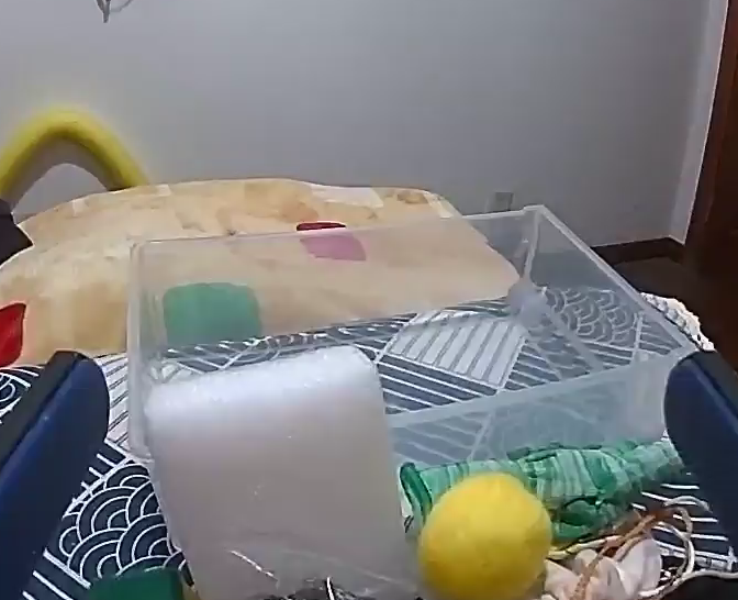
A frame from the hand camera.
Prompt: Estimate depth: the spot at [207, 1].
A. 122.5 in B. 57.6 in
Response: B

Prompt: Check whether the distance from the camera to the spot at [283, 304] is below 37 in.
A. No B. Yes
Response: B

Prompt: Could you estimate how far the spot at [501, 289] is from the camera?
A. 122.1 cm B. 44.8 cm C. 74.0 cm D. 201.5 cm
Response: B

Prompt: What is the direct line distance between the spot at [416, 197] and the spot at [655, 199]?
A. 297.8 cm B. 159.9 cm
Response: B

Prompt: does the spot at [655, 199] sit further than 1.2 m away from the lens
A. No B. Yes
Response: B

